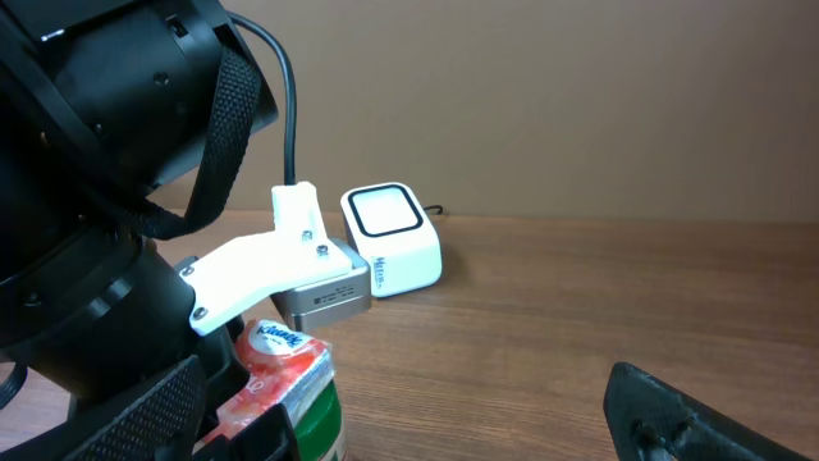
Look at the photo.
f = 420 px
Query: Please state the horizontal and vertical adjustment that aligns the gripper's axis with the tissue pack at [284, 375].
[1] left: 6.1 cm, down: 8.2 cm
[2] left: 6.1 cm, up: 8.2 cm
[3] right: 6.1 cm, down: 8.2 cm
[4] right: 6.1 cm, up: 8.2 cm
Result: 1
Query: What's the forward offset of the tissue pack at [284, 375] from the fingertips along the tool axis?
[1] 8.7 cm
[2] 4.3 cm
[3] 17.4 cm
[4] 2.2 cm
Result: 1
